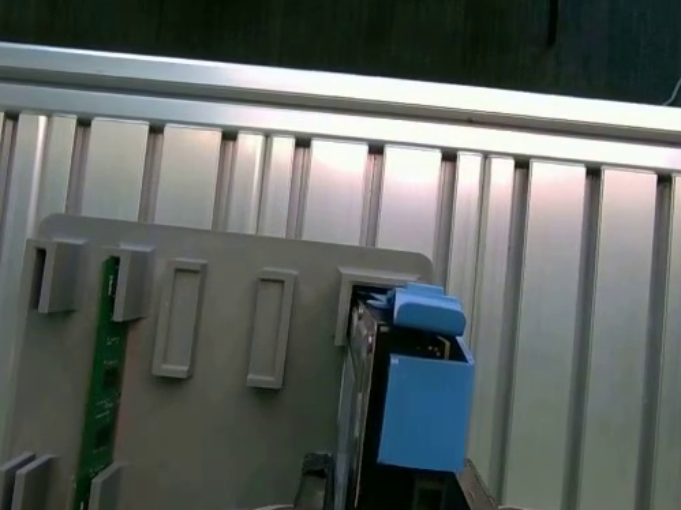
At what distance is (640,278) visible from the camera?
0.939 ft

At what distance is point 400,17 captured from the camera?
1.10 m

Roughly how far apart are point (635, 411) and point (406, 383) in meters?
0.22

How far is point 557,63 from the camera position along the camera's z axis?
1.10 metres

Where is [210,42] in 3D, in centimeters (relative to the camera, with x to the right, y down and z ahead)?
(-26.4, -43.2, 109.5)

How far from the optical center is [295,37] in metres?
1.09

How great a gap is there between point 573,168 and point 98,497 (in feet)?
0.95

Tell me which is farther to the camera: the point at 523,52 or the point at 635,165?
the point at 523,52

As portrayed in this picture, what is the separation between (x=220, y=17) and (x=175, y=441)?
101.7 centimetres

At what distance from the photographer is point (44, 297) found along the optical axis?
25.7 centimetres

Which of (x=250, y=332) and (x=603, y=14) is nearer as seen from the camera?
(x=250, y=332)

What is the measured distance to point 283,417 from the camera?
27.8 cm

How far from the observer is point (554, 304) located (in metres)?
0.29

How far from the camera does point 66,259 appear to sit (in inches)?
10.56

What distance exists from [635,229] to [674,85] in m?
1.04

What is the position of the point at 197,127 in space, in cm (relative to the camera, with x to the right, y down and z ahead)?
(-7.7, -6.9, 29.1)
